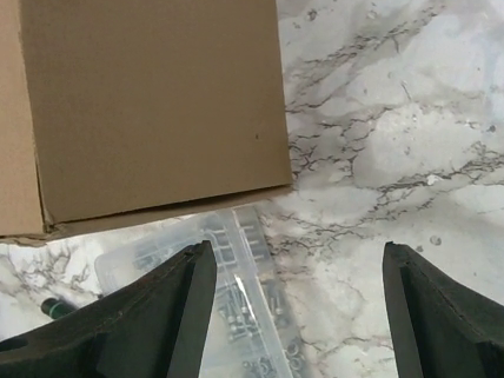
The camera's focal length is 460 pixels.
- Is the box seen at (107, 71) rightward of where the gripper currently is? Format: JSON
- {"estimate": false}
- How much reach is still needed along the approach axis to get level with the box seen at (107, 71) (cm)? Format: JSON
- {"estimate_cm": 8.0}
